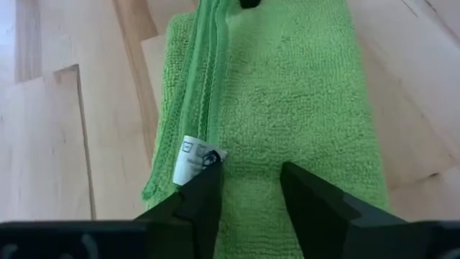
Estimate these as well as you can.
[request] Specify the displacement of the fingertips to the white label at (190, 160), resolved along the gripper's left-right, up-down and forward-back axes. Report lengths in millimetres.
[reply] 27mm left, 12mm up and 10mm back
